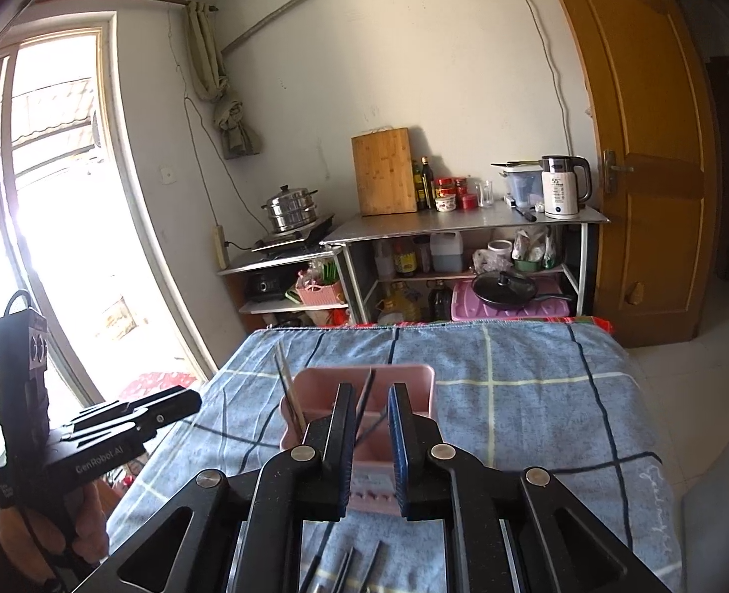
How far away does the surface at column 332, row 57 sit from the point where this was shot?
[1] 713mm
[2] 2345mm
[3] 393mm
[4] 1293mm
4
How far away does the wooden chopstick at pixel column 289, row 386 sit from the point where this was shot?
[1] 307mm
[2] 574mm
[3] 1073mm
1
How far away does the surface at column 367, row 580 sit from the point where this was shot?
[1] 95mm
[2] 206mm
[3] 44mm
2
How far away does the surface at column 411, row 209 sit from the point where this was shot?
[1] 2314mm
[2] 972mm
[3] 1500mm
3
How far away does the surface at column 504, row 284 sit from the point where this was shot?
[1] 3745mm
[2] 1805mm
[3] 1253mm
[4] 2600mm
3
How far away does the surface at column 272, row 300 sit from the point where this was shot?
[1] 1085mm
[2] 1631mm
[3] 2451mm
2
